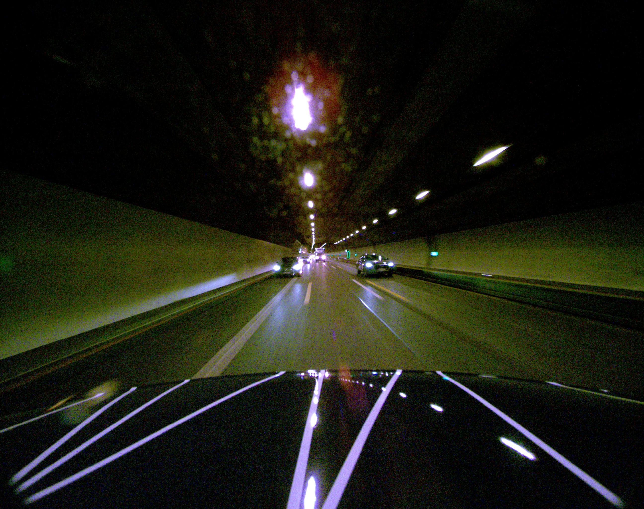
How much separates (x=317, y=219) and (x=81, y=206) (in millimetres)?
18414

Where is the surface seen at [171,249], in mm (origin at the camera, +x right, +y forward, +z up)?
(-5338, 7956, 256)

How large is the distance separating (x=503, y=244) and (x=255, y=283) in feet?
48.1

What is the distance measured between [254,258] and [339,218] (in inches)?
358

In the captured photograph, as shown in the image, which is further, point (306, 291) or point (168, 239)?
point (306, 291)

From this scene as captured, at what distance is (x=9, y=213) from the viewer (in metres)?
3.73

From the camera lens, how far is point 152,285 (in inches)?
270

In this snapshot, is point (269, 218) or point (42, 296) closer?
point (42, 296)

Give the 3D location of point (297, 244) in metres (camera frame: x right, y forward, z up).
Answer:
(-6.06, 53.16, 2.94)

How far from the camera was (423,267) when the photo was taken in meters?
22.2

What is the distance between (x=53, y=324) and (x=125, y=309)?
1517 mm

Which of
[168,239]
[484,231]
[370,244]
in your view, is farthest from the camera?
[370,244]

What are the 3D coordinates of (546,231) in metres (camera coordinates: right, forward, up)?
(10.31, 10.42, 1.18)

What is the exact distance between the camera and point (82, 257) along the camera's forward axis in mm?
4931

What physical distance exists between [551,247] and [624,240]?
96.8 inches

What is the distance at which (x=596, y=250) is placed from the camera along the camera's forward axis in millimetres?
8657

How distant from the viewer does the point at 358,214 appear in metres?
20.4

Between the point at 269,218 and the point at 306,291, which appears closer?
the point at 306,291

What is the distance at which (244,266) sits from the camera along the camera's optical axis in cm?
1570

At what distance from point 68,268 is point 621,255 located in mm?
16063

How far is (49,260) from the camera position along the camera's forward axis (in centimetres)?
433

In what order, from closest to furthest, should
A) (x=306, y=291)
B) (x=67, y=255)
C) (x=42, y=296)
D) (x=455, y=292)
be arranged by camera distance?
(x=42, y=296) < (x=67, y=255) < (x=455, y=292) < (x=306, y=291)

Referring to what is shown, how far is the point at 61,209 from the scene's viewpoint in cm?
445
